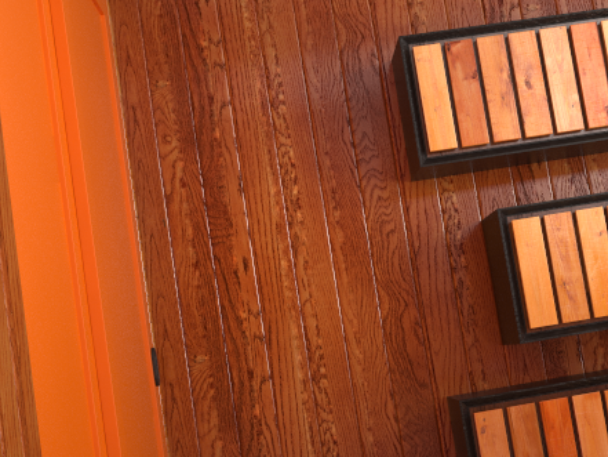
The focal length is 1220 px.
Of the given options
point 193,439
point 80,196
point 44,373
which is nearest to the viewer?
point 44,373

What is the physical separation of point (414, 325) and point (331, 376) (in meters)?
0.29

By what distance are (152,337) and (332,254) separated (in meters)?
0.59

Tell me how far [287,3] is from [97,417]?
1.62 m

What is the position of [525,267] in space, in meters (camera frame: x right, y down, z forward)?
(0.63, 0.11, 3.44)

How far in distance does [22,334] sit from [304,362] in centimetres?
187

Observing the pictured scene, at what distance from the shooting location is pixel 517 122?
137 inches

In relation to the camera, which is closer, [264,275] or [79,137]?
[79,137]

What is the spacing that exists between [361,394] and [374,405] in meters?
0.05

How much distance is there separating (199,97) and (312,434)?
42.6 inches

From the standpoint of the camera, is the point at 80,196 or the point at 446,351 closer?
the point at 80,196

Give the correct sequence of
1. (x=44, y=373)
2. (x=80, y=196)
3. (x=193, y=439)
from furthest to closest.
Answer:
(x=193, y=439), (x=80, y=196), (x=44, y=373)

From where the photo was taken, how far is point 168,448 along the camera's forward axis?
369cm

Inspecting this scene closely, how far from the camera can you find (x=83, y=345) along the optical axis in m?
2.73

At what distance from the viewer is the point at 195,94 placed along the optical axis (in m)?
3.81

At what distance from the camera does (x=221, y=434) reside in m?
3.71

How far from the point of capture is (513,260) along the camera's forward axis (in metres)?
3.47

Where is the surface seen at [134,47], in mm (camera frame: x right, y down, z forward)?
(-521, -559, 3824)

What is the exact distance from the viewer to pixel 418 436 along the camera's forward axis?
3.70 meters

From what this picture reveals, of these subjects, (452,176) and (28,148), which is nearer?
(28,148)

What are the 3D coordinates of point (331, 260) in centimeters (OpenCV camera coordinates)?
(9, 10, 376)

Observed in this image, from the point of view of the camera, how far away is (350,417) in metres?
3.71

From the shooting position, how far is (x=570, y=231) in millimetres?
3448
